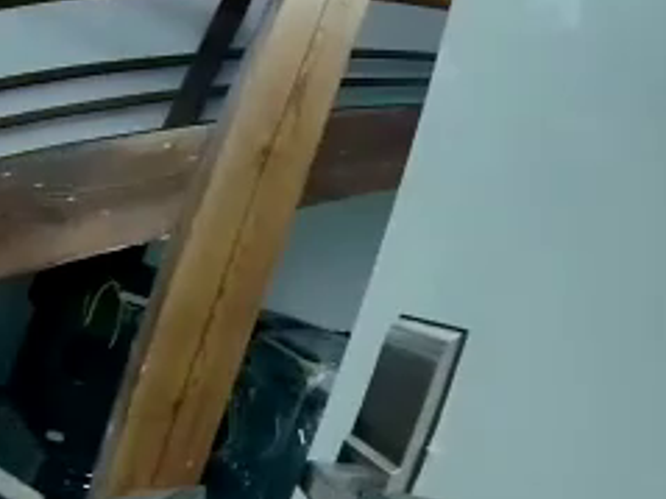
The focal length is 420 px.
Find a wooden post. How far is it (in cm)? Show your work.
Position in the image: (224, 249)
Edges: (209, 143), (306, 178)
Span in pixels = √((306 − 209)² + (178 − 143)²) = 103 px
Actual span ≈ 17.0 cm
Depth = focal length × actual span ÷ span in pixels = 420 × 17.0 ÷ 103 = 69.3 cm
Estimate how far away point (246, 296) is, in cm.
67.8
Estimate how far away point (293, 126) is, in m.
0.682
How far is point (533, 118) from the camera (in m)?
0.268
